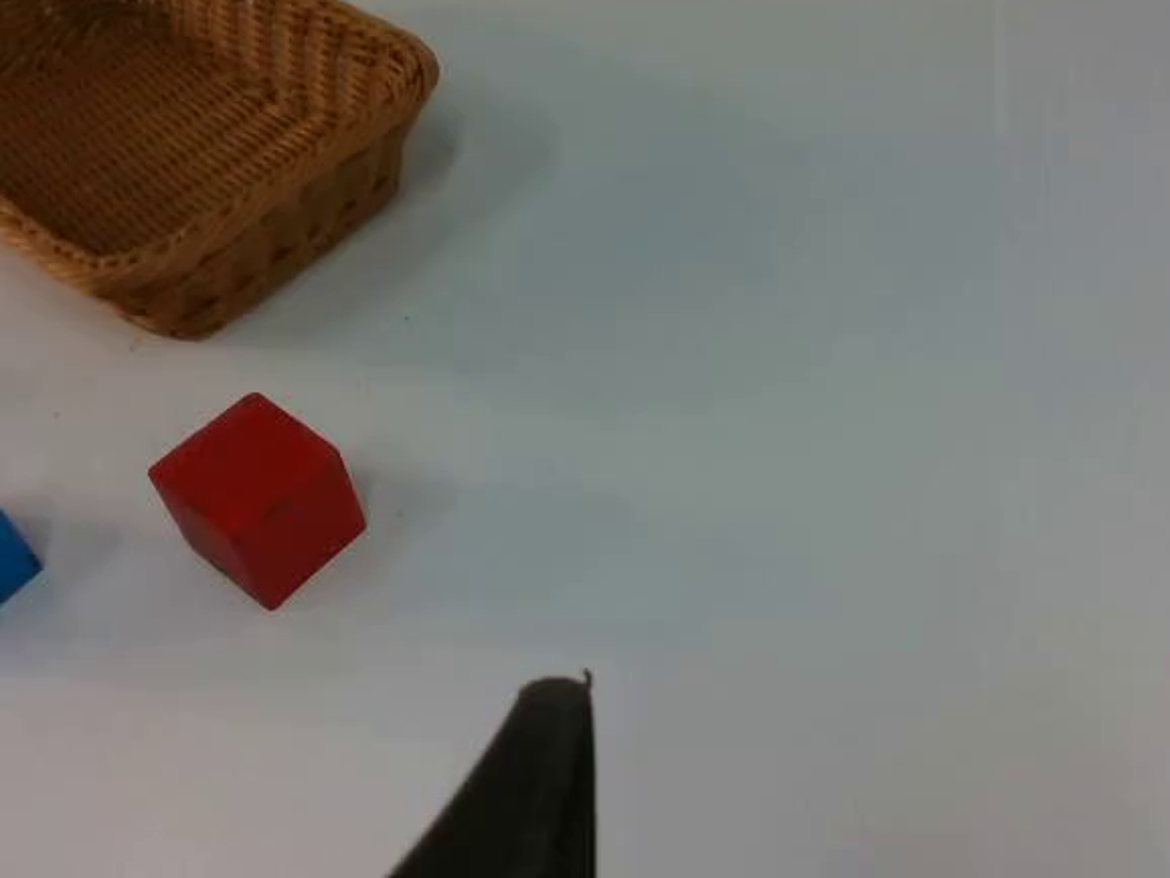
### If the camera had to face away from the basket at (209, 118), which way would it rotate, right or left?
right

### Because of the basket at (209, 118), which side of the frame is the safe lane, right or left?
right

